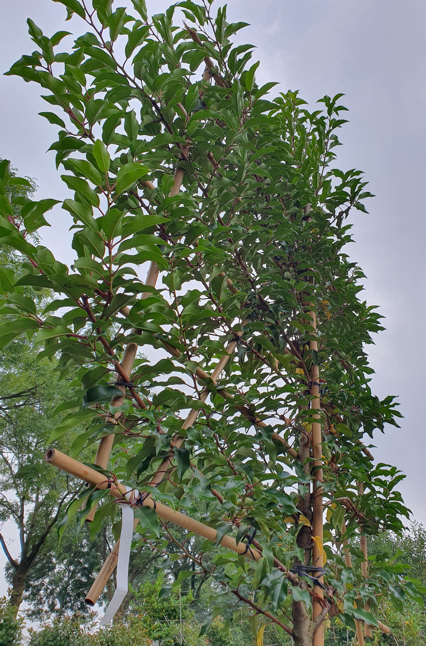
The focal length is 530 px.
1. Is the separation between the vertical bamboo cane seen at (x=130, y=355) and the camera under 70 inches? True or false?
True
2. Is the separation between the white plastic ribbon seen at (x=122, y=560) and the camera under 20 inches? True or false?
False
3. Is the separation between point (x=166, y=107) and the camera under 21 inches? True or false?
False
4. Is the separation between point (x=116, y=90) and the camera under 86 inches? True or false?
True
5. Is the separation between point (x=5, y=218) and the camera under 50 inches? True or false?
True
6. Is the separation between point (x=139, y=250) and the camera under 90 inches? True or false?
True
